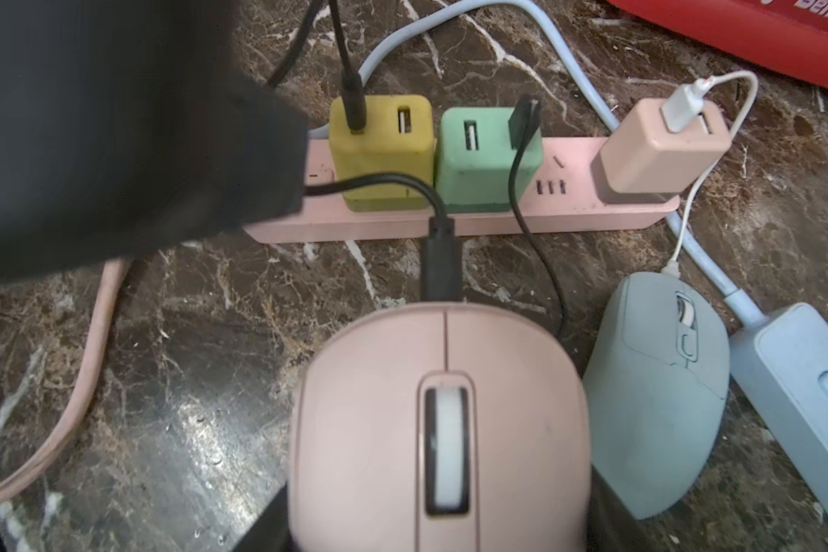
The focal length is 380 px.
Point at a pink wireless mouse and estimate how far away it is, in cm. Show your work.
Pixel: (439, 443)
Edge pixels: (290, 452), (590, 452)
Size in pixels = 590 - 290 = 300 px
Real size ≈ 5.6 cm
Distance from the camera = focal length · real size / size in pixels = 380 · 5.6 / 300 = 7.1 cm
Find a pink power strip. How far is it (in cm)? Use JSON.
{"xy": [560, 203], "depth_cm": 19.8}
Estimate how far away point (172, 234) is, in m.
0.053
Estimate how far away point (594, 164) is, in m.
0.201
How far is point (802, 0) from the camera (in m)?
0.235
